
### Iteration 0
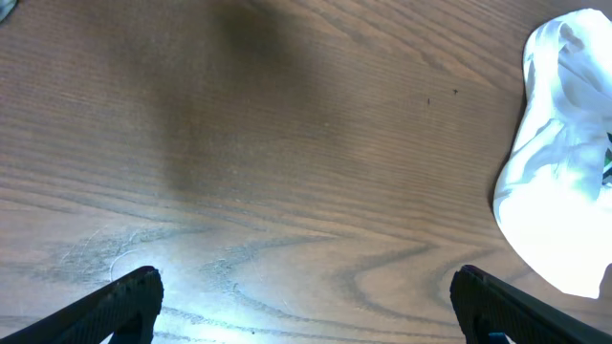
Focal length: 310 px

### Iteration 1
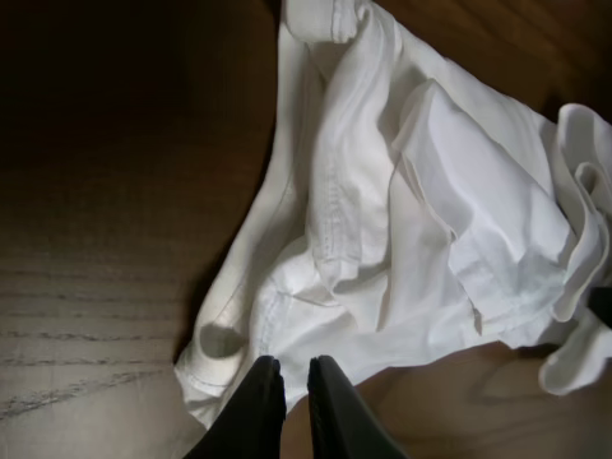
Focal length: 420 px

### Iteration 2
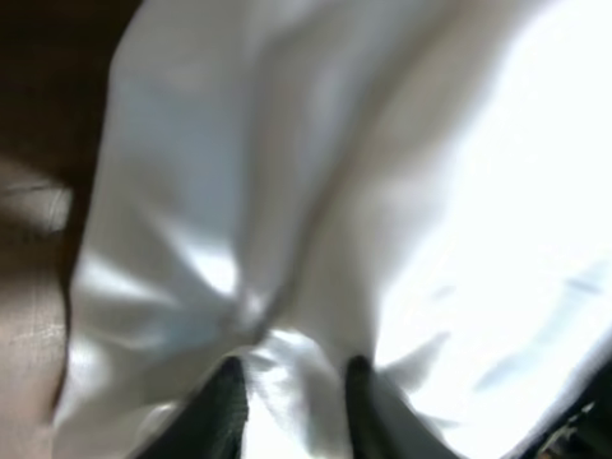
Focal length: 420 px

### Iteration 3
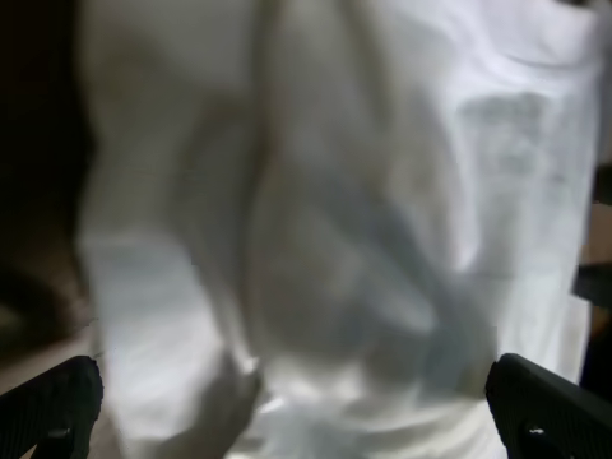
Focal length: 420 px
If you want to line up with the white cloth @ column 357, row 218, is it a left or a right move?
right
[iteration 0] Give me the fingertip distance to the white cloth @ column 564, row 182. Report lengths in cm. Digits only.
41.3
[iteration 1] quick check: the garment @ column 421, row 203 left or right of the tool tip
right
